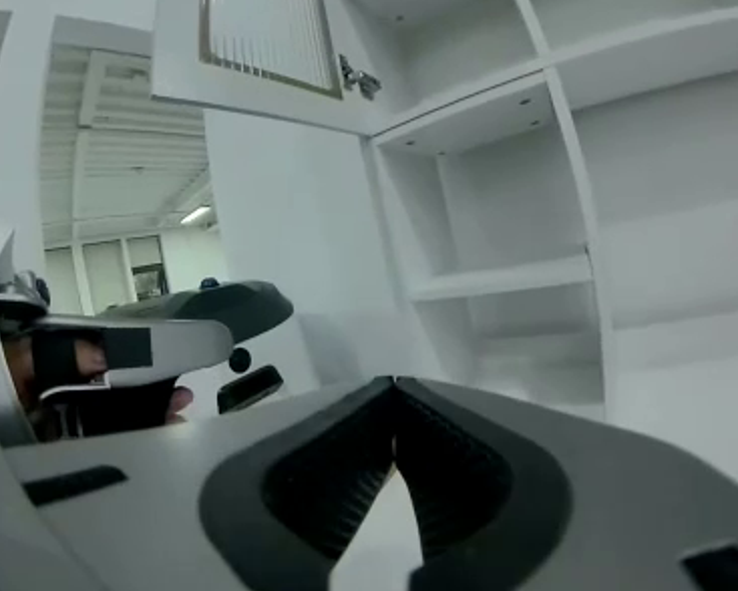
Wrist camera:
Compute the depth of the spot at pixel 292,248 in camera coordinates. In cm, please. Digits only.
106.4

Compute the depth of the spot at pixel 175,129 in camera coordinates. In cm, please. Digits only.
256.1

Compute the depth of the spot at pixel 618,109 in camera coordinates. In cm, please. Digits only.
38.7

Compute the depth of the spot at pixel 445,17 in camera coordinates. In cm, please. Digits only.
49.4

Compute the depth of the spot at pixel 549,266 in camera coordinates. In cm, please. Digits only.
38.4

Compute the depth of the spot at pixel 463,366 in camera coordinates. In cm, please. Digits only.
60.2

